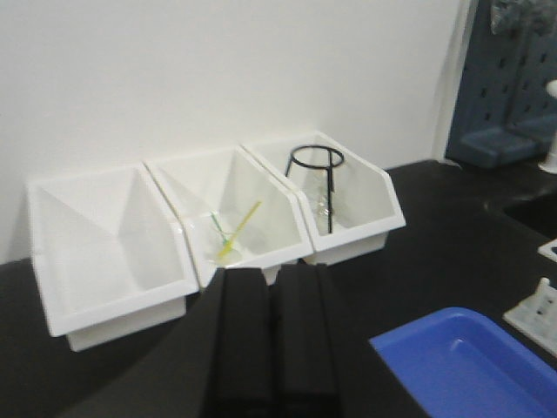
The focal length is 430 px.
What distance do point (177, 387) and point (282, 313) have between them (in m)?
0.032

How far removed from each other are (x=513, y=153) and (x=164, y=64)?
72.5 centimetres

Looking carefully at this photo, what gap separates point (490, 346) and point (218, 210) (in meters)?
0.431

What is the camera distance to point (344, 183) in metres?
0.710

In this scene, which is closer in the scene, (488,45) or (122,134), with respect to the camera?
(122,134)

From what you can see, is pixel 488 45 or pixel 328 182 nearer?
pixel 328 182

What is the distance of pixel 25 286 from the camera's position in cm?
56.6

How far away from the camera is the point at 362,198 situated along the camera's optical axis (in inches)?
26.58

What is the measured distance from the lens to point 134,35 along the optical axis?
0.563 meters

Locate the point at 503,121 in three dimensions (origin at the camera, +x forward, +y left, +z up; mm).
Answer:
(981, -528, 159)

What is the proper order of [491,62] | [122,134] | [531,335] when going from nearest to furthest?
1. [531,335]
2. [122,134]
3. [491,62]

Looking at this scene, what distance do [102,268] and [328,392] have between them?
57.5 cm

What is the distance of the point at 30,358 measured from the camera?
1.544 feet

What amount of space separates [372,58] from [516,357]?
20.47 inches

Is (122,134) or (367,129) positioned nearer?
(122,134)

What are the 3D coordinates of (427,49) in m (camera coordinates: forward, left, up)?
(0.817, -0.297, 0.270)

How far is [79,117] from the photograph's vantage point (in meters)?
0.575

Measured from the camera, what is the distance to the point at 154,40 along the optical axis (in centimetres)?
57.7

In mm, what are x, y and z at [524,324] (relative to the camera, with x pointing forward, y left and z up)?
(520, -305, -160)

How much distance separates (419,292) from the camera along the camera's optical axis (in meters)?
0.574

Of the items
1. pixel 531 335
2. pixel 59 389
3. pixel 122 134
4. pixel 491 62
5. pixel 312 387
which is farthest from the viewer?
pixel 491 62

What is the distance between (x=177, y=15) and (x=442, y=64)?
21.18 inches

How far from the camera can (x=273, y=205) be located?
1.949 feet
